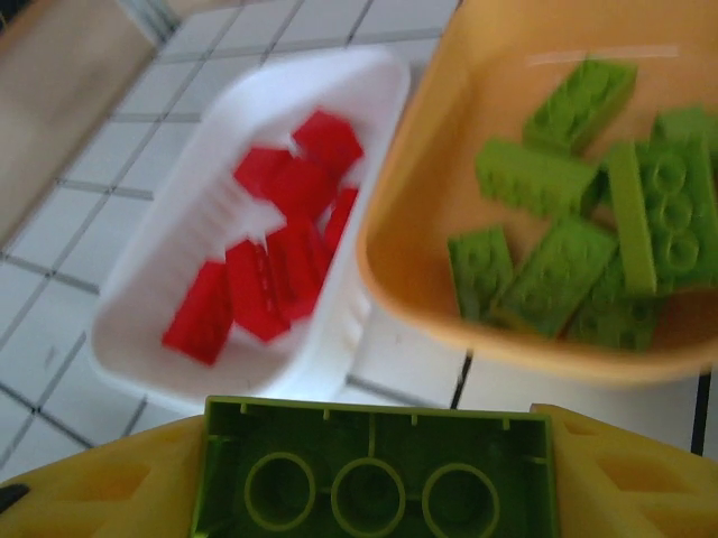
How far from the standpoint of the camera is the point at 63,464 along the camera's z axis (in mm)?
68

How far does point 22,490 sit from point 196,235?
10.85 inches

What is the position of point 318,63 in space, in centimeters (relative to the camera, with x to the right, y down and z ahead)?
(-2.8, -14.7, 30.9)

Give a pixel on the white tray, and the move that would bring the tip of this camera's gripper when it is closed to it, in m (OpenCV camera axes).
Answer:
(213,213), offset (-0.111, -0.080, 0.239)

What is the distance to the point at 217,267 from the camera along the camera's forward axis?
0.939 ft

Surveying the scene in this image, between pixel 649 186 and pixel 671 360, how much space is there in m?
0.082

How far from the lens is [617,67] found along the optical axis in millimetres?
255

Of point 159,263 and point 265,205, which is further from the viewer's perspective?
point 265,205

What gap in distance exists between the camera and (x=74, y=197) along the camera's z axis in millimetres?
474

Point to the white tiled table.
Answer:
[45, 242]

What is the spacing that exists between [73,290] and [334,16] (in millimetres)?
369

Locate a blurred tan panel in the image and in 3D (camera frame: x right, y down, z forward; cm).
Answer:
(67, 67), at (-37.0, -26.2, 55.7)

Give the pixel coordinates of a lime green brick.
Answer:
[370,458]

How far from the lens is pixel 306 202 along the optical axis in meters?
0.296

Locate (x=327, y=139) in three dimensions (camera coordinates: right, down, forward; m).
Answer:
(-0.022, -0.095, 0.312)

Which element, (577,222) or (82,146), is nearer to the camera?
(577,222)

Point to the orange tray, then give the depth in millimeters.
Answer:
(470,100), 295 millimeters

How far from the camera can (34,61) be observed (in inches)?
20.75

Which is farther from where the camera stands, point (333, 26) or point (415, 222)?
point (333, 26)

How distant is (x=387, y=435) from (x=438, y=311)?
0.174m

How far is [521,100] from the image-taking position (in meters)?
0.291

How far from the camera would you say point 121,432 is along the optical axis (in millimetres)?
295
